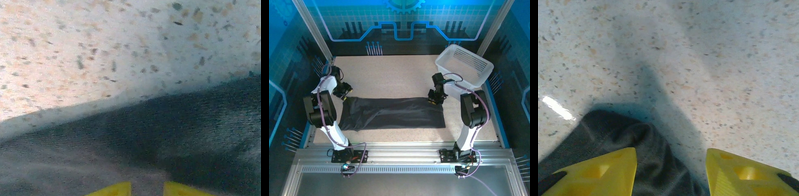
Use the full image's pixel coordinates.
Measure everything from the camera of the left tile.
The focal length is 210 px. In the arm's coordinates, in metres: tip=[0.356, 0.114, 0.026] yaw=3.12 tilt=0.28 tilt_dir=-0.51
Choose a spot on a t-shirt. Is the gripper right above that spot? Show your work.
T-shirt: at (186, 143)
Where the gripper would land: (151, 178)
Offset right in the image ≈ 0.016 m
Offset up in the image ≈ 0.021 m
Image right, in the arm's axes = (cos(yaw), sin(yaw)) = (cos(3.12), sin(3.12)) = (-1.000, 0.022)
Image up, in the arm's axes = (-sin(yaw), cos(yaw)) = (-0.022, -1.000)
Move = offset right × image right + offset up × image up = 0.016 × (-1.000, 0.022) + 0.021 × (-0.022, -1.000) = (-0.016, -0.021) m
Goal = tip + move = (0.356, 0.114) + (-0.016, -0.021) = (0.340, 0.093) m
Length of the move = √((-0.016)² + (-0.021)²) = 0.026 m
Lined up (within 0.02 m)? 0.026 ≥ 0.02, so no
